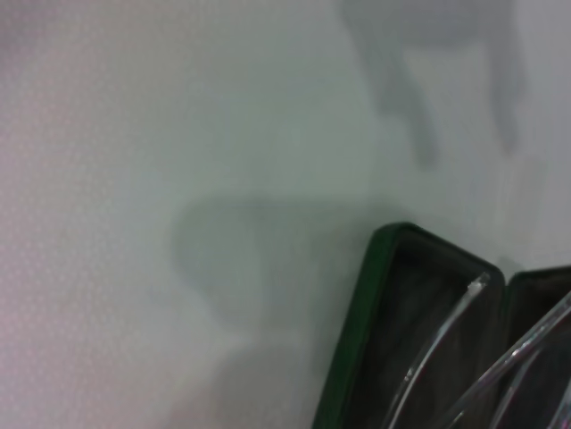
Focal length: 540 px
Operator: what is distance of the case @ <357, 340> to the camera
I need it in inches.
Robot: 7.3 inches
Operator: What depth would a depth sensor at the camera report for the point at <144, 391> in inches?
Robot: 6.2 inches
Operator: farther from camera: the point at <176, 216> than the point at <473, 344>?
Robot: no
Operator: Camera distance of the point at <432, 219> in inches?
Robot: 8.5 inches
Operator: Say how far the case @ <357, 340> is from the point at <273, 372>. I need it in inches.
Robot: 1.2 inches
Operator: Guess how far the point at <273, 372> is from the lens. I need it in inches.
Robot: 7.1 inches
Operator: Tell me the distance from the camera to the point at <100, 401>. I need it in inches.
Robot: 6.0 inches
Operator: Calculate the distance from the point at <441, 89> to the point at <432, 219>. I need it in inches.
Robot: 2.1 inches
